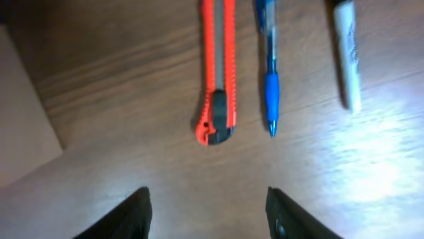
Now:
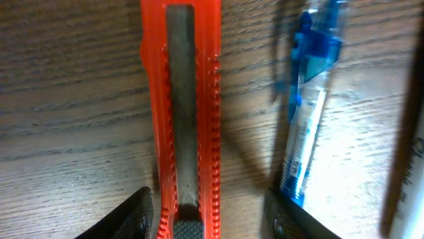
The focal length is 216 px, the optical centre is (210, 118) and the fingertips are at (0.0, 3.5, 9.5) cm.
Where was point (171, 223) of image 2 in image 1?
[211, 97]
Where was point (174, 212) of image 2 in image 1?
[212, 91]
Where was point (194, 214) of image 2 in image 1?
[222, 91]
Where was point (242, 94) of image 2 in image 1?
[243, 27]
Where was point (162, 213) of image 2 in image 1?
[206, 91]
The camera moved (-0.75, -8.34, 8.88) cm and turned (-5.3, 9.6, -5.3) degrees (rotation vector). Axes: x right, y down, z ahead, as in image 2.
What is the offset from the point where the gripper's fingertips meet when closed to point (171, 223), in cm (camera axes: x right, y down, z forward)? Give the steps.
Same point in image 1: (211, 97)
Lens distortion: small
With the camera's turn undone = (211, 97) rotated by (5.3, -9.6, 5.3) degrees = (177, 75)
Shift in y = 75 − 223 = -148 px
Pixels from centre = 75 − 118 = -43 px
Depth = (focal length × move down − pixels from centre × move ahead) / shift = (216 × (-8.34) − (-43) × 8.88) / (-148) = (-1801.44 − (-381.84)) / (-148) = -1419.6 / (-148) = 9.6 cm
Right of the camera = (x − centre x) × depth / focal length = (171 − 210) × 9.6 / 216 = -1.7 cm
Down from the camera = (y − centre y) × depth / focal length = (223 − 118) × 9.6 / 216 = 4.7 cm
From the fingertips = (right, down, depth) − fingertips = (-1.7, 4.7, 9.6) − (0.0, 3.5, 9.5) = (-1.7, 1.2, 0.1) cm
Would the fingertips close on that exact spot? maybe
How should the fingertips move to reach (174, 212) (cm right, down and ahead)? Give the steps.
Same point in image 1: (212, 91)
Lens distortion: small
With the camera's turn undone = (212, 91) rotated by (5.3, -9.6, 5.3) degrees = (179, 69)
Shift in y = 69 − 212 = -143 px
Pixels from centre = 69 − 118 = -49 px
Depth = (focal length × move down − pixels from centre × move ahead) / shift = (216 × (-8.34) − (-49) × 8.88) / (-143) = (-1801.44 − (-435.12)) / (-143) = -1366.32 / (-143) = 9.6 cm
Right of the camera = (x − centre x) × depth / focal length = (174 − 210) × 9.6 / 216 = -1.6 cm
Down from the camera = (y − centre y) × depth / focal length = (212 − 118) × 9.6 / 216 = 4.2 cm
From the fingertips = (right, down, depth) − fingertips = (-1.6, 4.2, 9.6) − (0.0, 3.5, 9.5) = (-1.6, 0.7, 0.1) cm
Would the fingertips close on that exact spot? yes
